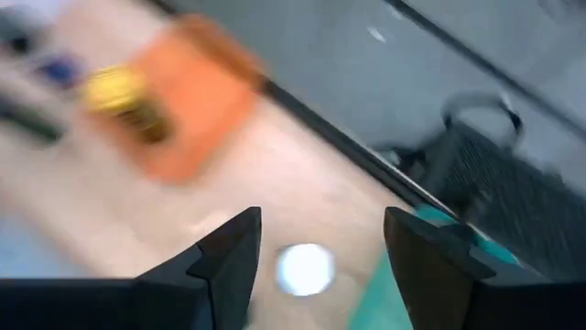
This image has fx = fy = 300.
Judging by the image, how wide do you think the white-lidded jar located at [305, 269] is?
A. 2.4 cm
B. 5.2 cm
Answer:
B
